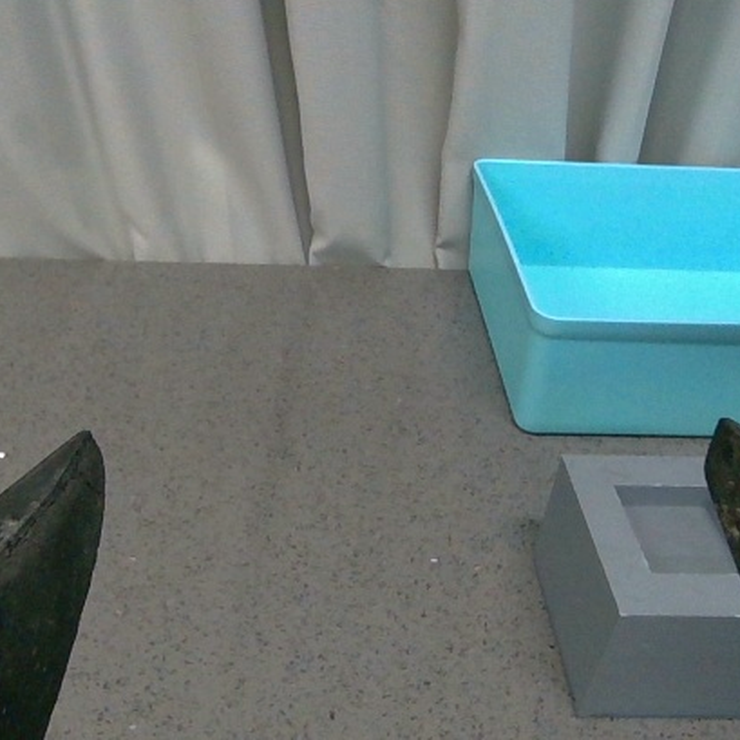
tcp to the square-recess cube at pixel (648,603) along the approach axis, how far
117 millimetres
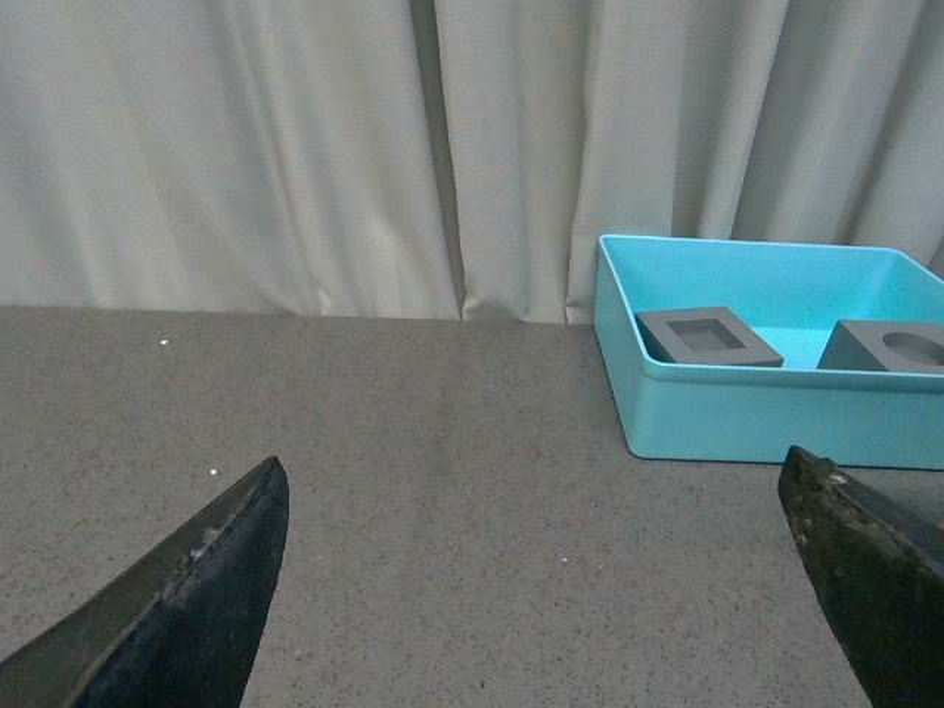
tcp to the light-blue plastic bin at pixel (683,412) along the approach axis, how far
292 millimetres
